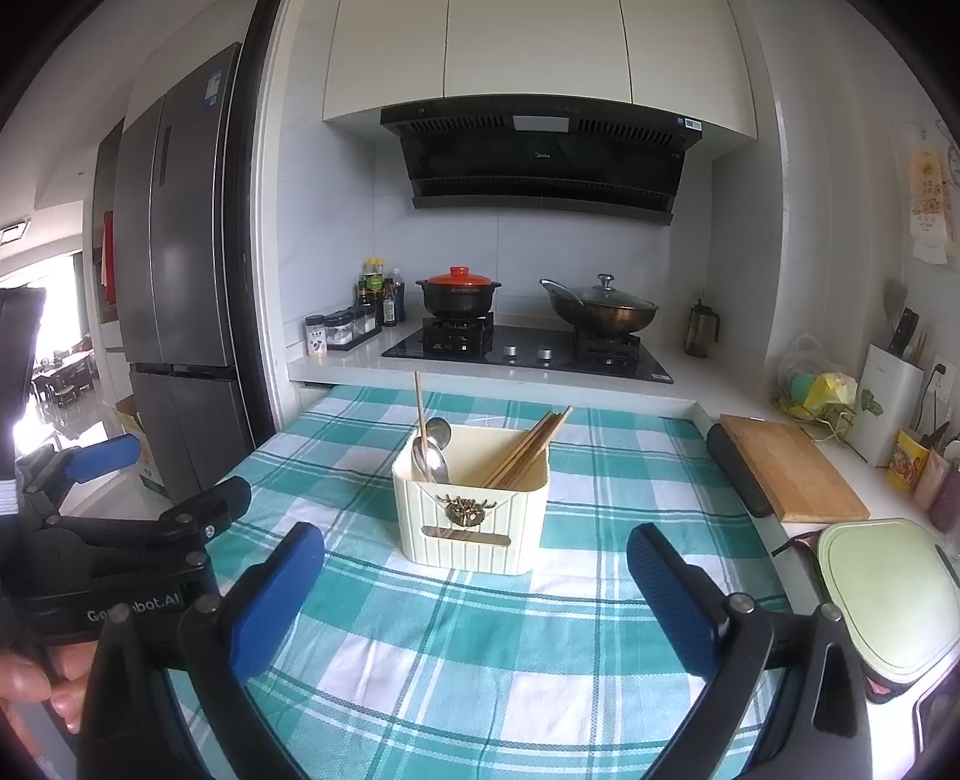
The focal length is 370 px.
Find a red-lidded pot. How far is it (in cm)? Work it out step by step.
Position in the image: (458, 293)
Edges: (423, 292), (493, 292)
Size in pixels = 493 - 423 = 70 px
Actual size ≈ 20.0 cm
Depth = focal length × actual size / size in pixels = 370 × 20.0 / 70 = 105.7 cm
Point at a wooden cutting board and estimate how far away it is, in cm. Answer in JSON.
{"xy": [788, 461], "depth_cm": 44.9}
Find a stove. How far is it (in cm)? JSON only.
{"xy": [444, 339], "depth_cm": 103.3}
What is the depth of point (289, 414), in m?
0.937
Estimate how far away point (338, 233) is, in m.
1.029
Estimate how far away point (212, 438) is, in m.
1.028
